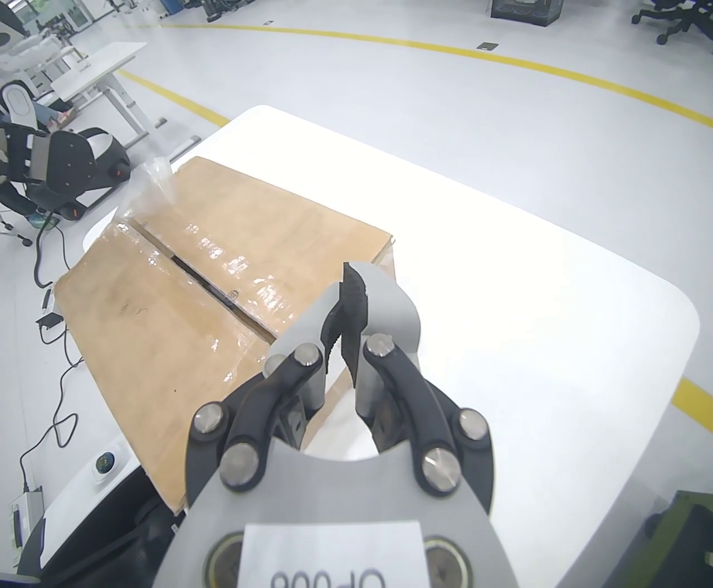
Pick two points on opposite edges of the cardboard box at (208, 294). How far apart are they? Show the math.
True size ≈ 23.8 cm
Edge pixels: (108, 406), (298, 196)
Apparent size = sqrt((298 - 108)^2 + (406 - 196)^2) = 283 px
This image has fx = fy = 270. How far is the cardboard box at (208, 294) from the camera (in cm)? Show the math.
Depth = focal length * true size / apparent size = 270 * 23.8 / 283 = 22.7 cm
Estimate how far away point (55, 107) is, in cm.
273.0
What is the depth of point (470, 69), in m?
1.649
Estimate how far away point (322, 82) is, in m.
1.973
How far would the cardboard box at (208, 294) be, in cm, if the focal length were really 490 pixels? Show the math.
Depth = focal length * true size / apparent size = 490 * 23.8 / 283 = 41.2 cm
